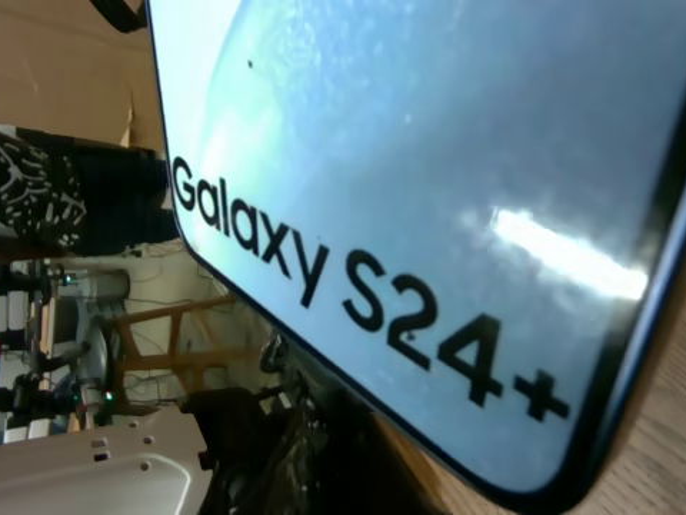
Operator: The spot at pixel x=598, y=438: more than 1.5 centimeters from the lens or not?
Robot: Yes
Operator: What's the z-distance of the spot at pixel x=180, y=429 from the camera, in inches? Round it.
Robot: 13 inches
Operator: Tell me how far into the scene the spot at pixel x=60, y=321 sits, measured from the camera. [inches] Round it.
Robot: 94 inches
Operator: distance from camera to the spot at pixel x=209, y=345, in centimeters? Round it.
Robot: 256 centimeters
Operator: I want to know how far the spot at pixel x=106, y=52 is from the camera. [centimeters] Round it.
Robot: 65 centimeters
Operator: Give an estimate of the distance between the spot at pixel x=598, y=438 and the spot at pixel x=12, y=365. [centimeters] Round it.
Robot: 354 centimeters
